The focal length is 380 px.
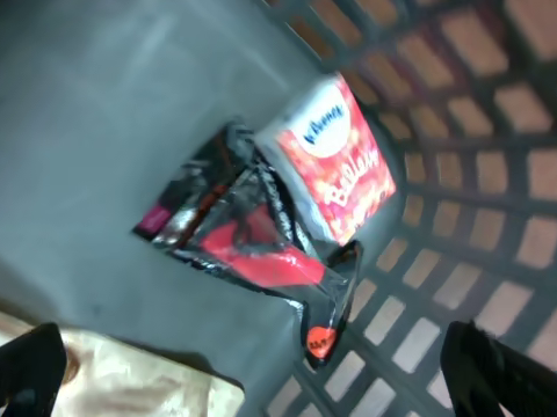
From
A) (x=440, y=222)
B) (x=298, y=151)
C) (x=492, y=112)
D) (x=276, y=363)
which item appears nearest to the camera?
(x=492, y=112)

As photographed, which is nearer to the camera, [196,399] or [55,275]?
[55,275]

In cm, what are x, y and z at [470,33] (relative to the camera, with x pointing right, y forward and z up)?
(6.4, 12.9, 5.9)

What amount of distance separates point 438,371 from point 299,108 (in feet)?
0.449

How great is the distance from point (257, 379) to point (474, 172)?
0.170m

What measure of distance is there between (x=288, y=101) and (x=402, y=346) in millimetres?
139

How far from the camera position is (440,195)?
20.5 centimetres

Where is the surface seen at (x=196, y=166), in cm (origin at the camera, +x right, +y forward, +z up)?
(-4.3, 19.6, 2.2)

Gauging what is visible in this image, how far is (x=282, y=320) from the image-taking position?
23.3 cm

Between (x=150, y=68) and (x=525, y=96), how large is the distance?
6.39 inches

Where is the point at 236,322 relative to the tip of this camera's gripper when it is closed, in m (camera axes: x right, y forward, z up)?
(-0.019, 0.130, -0.035)

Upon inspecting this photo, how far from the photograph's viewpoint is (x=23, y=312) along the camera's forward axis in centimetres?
18.4

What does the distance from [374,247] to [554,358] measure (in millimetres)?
103

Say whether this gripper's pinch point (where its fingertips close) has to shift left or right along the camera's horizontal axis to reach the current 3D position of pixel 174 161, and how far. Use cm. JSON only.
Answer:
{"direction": "left", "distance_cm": 4.8}

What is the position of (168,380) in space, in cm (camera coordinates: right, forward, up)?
(-6.3, 21.0, -9.8)

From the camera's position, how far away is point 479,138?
0.556ft

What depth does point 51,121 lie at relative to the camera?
0.175 metres

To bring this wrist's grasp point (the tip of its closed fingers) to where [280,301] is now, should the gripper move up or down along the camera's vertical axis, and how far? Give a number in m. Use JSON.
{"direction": "down", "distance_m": 0.023}

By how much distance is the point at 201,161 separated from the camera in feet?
0.644

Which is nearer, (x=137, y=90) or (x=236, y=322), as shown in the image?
(x=137, y=90)

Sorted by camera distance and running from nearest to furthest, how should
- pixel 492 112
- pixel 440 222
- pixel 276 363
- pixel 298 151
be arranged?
pixel 492 112 → pixel 298 151 → pixel 440 222 → pixel 276 363

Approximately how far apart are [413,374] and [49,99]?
0.703 feet

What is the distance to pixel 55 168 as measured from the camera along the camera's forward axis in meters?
0.179

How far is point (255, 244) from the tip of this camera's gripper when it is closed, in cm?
10.1

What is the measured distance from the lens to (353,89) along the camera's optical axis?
7.85 inches

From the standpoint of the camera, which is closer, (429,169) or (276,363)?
(429,169)

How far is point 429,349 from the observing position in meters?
0.176
